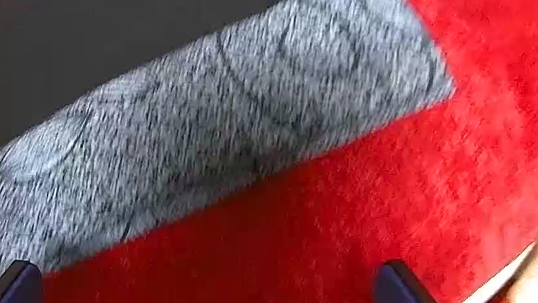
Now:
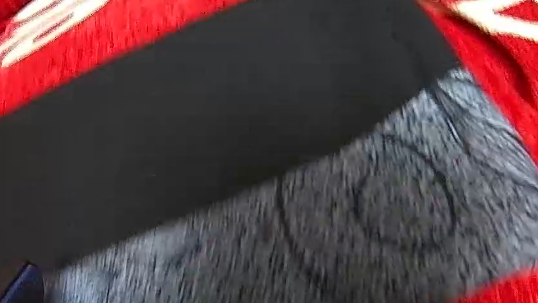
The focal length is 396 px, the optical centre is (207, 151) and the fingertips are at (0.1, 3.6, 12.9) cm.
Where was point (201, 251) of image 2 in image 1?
[161, 86]
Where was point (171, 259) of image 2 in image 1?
[137, 95]
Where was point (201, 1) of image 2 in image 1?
out of view
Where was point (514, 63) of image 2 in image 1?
out of view
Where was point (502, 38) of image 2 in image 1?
out of view
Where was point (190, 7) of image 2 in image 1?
out of view
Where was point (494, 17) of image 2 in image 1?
out of view
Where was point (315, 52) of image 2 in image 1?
out of view
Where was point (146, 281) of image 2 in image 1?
[117, 116]
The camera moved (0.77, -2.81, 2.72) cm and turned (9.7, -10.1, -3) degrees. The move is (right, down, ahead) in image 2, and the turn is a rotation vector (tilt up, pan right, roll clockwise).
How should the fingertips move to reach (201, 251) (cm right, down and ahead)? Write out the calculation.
In image 1: (161, 86)
Lens distortion: small
With the camera's turn undone = (161, 86) rotated by (-9.7, 10.1, 3) degrees = (233, 153)
Disparity in y = 153 - 251 = -98 px
Pixels from centre = 153 - 151 = 2 px
Depth = (focal length * move down - pixels from centre * move ahead) / disparity = (396 * (-2.81) - 2 * 2.72) / (-98) = (-1112.76 - 5.44) / (-98) = -1118.2 / (-98) = 11.4 cm
Right of the camera = (x - centre x) * depth / focal length = (201 - 207) * 11.4 / 396 = -0.2 cm
Down from the camera = (y - centre y) * depth / focal length = (251 - 151) * 11.4 / 396 = 2.9 cm
Offset = (right, down, depth) - fingertips = (-0.2, 2.9, 11.4) - (0.1, 3.6, 12.9) = (-0.3, -0.7, -1.5) cm
Would closing now pinch that exact spot? maybe
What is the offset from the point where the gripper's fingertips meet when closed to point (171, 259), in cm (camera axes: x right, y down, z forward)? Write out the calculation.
In image 1: (137, 95)
Lens distortion: small
With the camera's turn undone = (137, 95) rotated by (-9.7, 10.1, 3) degrees = (209, 161)
Disparity in y = 161 - 259 = -98 px
Pixels from centre = 161 - 151 = 10 px
Depth = (focal length * move down - pixels from centre * move ahead) / disparity = (396 * (-2.81) - 10 * 2.72) / (-98) = (-1112.76 - 27.2) / (-98) = -1139.96 / (-98) = 11.6 cm
Right of the camera = (x - centre x) * depth / focal length = (171 - 207) * 11.6 / 396 = -1.1 cm
Down from the camera = (y - centre y) * depth / focal length = (259 - 151) * 11.6 / 396 = 3.2 cm
Offset = (right, down, depth) - fingertips = (-1.1, 3.2, 11.6) - (0.1, 3.6, 12.9) = (-1.2, -0.4, -1.3) cm
Would closing now pinch that exact spot? yes
